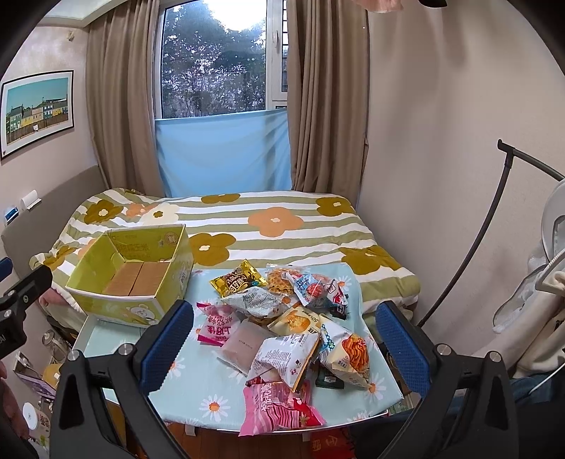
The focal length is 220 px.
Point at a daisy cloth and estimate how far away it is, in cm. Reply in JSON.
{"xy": [198, 395], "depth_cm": 28.8}
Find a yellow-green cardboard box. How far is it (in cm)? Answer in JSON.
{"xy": [117, 307], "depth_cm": 33.6}
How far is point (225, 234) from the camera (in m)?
1.059
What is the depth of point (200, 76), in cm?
119.0
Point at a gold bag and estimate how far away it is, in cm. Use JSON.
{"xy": [237, 281], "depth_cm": 48.0}
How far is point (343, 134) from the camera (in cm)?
131.7
